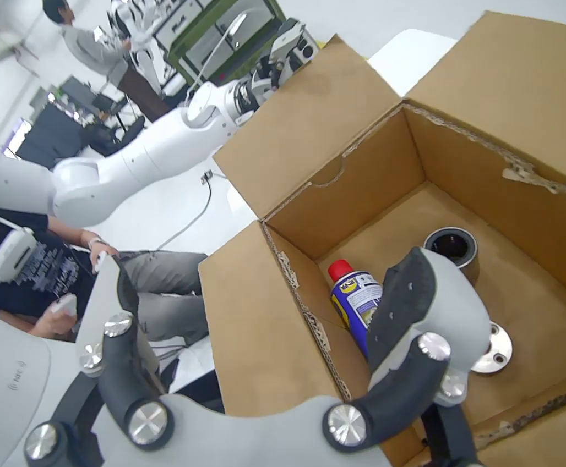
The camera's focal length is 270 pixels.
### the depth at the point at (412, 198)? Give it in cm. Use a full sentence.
The point at (412, 198) lies at roughly 43 cm from the camera.

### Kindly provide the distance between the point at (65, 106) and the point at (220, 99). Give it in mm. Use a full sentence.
The distance separating the point at (65, 106) and the point at (220, 99) is roughly 5202 mm.

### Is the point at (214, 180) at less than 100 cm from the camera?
no

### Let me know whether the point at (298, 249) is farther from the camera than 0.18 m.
yes

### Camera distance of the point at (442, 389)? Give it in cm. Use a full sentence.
The range from the camera to the point at (442, 389) is 7 cm.

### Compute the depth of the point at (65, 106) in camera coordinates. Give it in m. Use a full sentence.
From the lens, the point at (65, 106) is about 3.87 m away.

